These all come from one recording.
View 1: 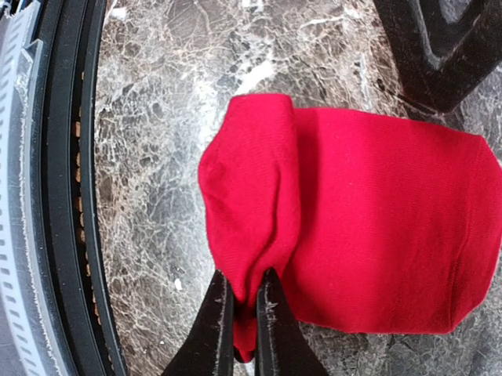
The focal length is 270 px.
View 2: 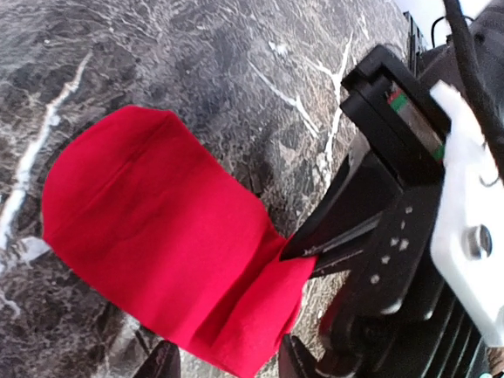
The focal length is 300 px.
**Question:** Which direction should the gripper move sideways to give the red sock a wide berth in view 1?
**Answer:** left

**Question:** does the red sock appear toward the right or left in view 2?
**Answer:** left

